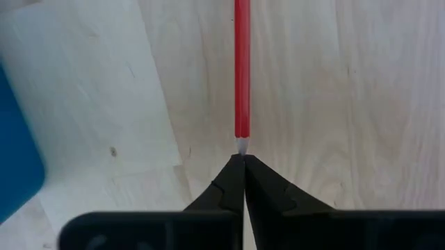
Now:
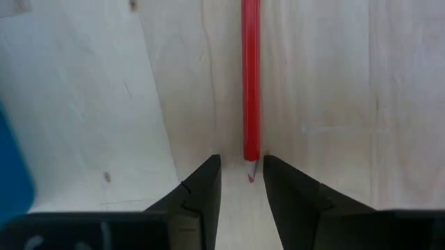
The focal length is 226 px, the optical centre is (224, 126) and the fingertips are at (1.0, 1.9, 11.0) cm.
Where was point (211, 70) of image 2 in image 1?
[203, 48]
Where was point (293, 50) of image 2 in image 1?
[273, 27]
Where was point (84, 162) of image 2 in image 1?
[92, 139]
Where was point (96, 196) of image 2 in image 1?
[105, 171]
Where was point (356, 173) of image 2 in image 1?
[335, 132]
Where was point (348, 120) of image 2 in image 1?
[324, 86]
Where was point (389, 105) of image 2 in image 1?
[357, 69]
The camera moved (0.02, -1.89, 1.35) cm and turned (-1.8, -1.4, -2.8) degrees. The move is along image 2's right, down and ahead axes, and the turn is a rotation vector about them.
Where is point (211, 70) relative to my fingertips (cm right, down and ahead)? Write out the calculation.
Same point in image 1: (203, 48)
Lens distortion: small
Without the rotation = (203, 48) rotated by (1.8, 1.4, 2.8) degrees = (212, 39)
Shift in y = 39 - 70 = -31 px
Pixels from centre = 39 - 126 = -87 px
Depth = (focal length * move down - pixels from centre * move ahead) / shift = (226 * (-1.89) - (-87) * 1.35) / (-31) = (-427.14 - (-117.45)) / (-31) = -309.69 / (-31) = 10.0 cm
Right of the camera = (x - centre x) * depth / focal length = (211 - 224) * 10.0 / 226 = -0.6 cm
Down from the camera = (y - centre y) * depth / focal length = (70 - 126) * 10.0 / 226 = -2.5 cm
Offset = (right, down, depth) - fingertips = (-0.6, -2.5, 10.0) - (1.0, 1.9, 11.0) = (-1.6, -4.4, -1.0) cm
Would the fingertips close on that exact spot? no
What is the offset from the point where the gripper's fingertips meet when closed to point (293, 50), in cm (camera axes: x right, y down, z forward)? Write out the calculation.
Same point in image 1: (273, 27)
Lens distortion: small
Without the rotation = (273, 27) rotated by (1.8, 1.4, 2.8) degrees = (285, 21)
Shift in y = 21 - 50 = -29 px
Pixels from centre = 21 - 126 = -105 px
Depth = (focal length * move down - pixels from centre * move ahead) / shift = (226 * (-1.89) - (-105) * 1.35) / (-29) = (-427.14 - (-141.75)) / (-29) = -285.39 / (-29) = 9.8 cm
Right of the camera = (x - centre x) * depth / focal length = (293 - 224) * 9.8 / 226 = 3.0 cm
Down from the camera = (y - centre y) * depth / focal length = (50 - 126) * 9.8 / 226 = -3.3 cm
Offset = (right, down, depth) - fingertips = (3.0, -3.3, 9.8) - (1.0, 1.9, 11.0) = (2.0, -5.2, -1.2) cm
Would the fingertips close on that exact spot? no
